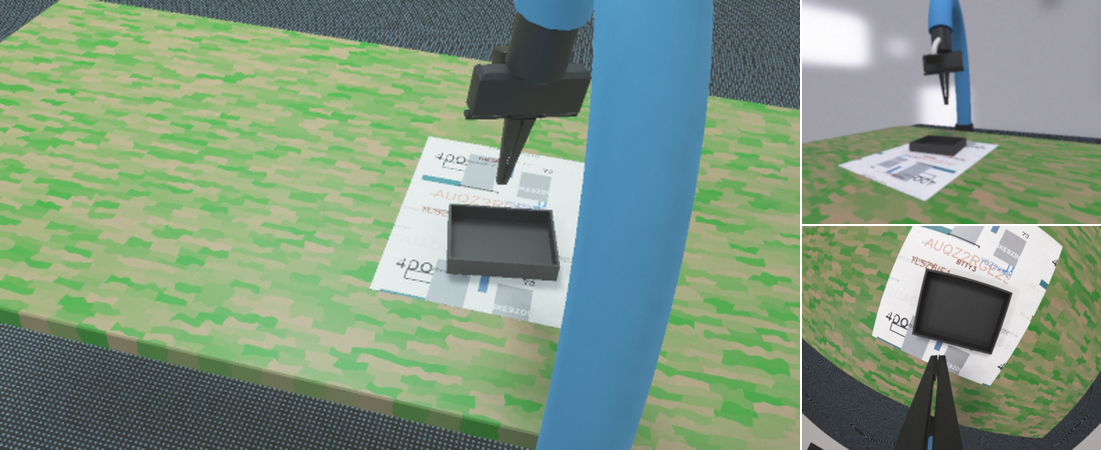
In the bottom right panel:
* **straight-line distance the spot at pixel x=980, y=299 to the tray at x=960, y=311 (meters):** 0.037
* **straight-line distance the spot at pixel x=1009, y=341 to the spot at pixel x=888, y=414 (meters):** 1.771
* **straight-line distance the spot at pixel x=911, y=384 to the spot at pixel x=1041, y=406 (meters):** 0.337
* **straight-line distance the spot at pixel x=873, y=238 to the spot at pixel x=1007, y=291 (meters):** 0.253
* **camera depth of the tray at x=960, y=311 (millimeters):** 224
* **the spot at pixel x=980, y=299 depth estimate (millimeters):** 217
